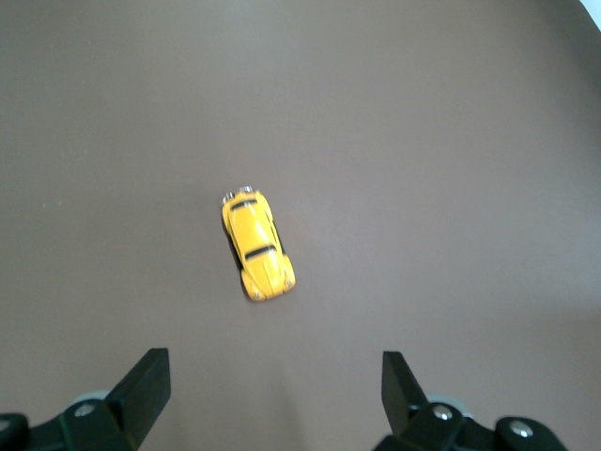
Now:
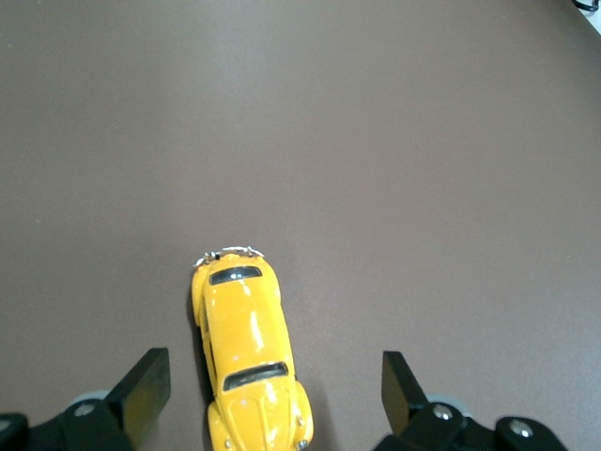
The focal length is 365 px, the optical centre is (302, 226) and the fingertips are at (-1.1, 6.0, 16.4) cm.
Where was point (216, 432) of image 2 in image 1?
[246, 280]
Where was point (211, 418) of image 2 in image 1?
[243, 275]
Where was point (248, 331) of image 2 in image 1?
[254, 231]
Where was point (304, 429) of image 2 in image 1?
[288, 275]
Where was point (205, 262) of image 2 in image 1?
[227, 200]
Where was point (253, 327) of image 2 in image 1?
[257, 229]
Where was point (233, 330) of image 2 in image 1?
[247, 231]
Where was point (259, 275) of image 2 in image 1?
[258, 203]
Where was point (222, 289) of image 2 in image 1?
[238, 213]
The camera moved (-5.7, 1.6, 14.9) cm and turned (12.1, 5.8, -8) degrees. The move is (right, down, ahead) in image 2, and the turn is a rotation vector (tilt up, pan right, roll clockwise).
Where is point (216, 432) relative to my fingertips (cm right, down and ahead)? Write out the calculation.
Match in image 1: (246, 280)
Lens distortion: small
Without the rotation = (246, 280) rotated by (-12.1, -5.8, 8) degrees = (190, 353)
Shift in y = 353 - 432 = -79 px
Pixels from centre = 353 - 226 = 127 px
Depth = (focal length * move down - pixels from centre * move ahead) / shift = (365 * 1.6 - 127 * 14.9) / (-79) = (584 - 1892.3) / (-79) = -1308.3 / (-79) = 16.6 cm
Right of the camera ~ -4.0 cm
Down from the camera ~ 9.5 cm
Offset = (right, down, depth) - fingertips = (-4.0, 9.5, 16.6) - (-1.1, 6.0, 16.4) = (-2.9, 3.5, 0.2) cm
Would closing now pinch that exact spot? no
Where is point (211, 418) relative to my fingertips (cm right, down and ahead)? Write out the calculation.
Match in image 1: (243, 275)
Lens distortion: small
Without the rotation = (243, 275) rotated by (-12.1, -5.8, 8) degrees = (188, 347)
Shift in y = 347 - 418 = -71 px
Pixels from centre = 347 - 226 = 121 px
Depth = (focal length * move down - pixels from centre * move ahead) / shift = (365 * 1.6 - 121 * 14.9) / (-71) = (584 - 1802.9) / (-71) = -1218.9 / (-71) = 17.2 cm
Right of the camera = (x - centre x) * depth / focal length = (211 - 302) * 17.2 / 365 = -4.3 cm
Down from the camera = (y - centre y) * depth / focal length = (418 - 226) * 17.2 / 365 = 9.0 cm
Offset = (right, down, depth) - fingertips = (-4.3, 9.0, 17.2) - (-1.1, 6.0, 16.4) = (-3.2, 3.0, 0.8) cm
Would closing now pinch that exact spot? no
